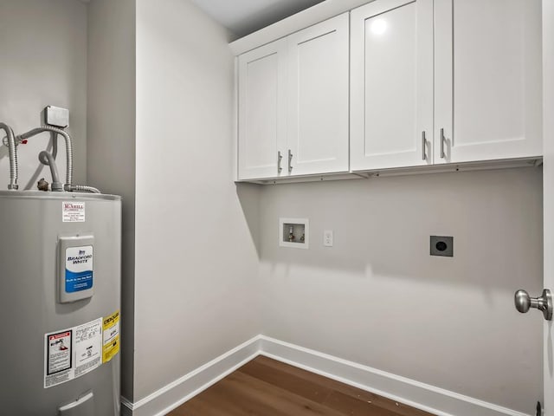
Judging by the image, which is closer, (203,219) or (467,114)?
(467,114)

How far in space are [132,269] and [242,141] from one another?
1095 millimetres

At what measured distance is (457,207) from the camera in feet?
5.23

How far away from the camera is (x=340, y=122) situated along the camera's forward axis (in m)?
1.66

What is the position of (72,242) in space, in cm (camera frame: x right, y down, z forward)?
(-83, 14, 118)

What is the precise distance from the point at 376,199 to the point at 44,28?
2.20m

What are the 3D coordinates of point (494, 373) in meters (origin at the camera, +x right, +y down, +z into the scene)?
(1.13, 0.86, 1.50)

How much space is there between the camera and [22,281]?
1.09 metres

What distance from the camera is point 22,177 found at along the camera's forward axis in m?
1.54

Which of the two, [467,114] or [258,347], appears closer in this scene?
[467,114]

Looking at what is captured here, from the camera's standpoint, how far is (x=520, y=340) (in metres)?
1.45

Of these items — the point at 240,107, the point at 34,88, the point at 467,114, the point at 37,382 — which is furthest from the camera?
the point at 240,107

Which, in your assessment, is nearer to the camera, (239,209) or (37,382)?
(37,382)

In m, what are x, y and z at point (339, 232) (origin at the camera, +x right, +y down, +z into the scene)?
(0.43, 0.17, 1.98)

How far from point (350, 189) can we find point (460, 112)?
2.53ft

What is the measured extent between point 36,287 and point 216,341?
119 centimetres

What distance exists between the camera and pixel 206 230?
190 cm

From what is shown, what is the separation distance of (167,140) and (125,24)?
653mm

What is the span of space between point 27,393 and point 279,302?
4.97 feet

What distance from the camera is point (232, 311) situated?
2.11 metres

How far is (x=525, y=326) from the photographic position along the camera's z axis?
144 cm

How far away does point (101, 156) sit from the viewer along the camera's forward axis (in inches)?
67.7

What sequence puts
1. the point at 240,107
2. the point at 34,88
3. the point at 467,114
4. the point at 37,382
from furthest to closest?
the point at 240,107 > the point at 34,88 > the point at 467,114 > the point at 37,382
